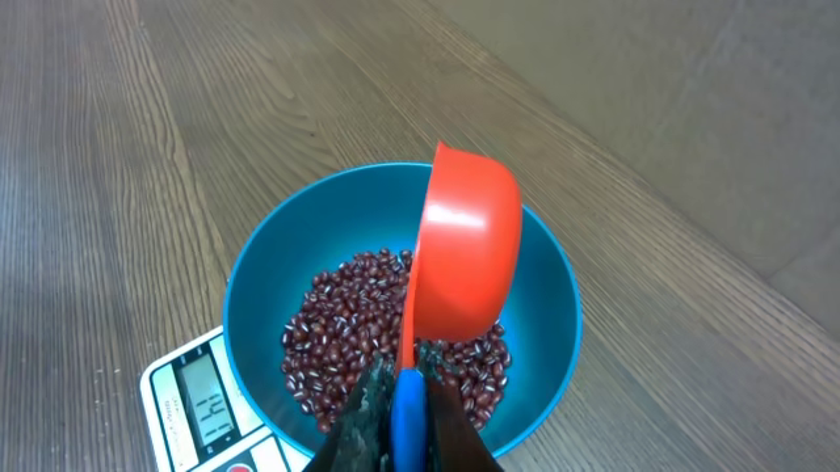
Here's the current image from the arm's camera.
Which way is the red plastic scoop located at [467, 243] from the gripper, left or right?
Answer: Right.
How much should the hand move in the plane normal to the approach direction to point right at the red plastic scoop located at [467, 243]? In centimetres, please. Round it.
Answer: Right by 1 cm and up by 2 cm.
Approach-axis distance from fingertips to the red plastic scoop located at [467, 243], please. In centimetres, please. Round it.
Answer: 3 cm.
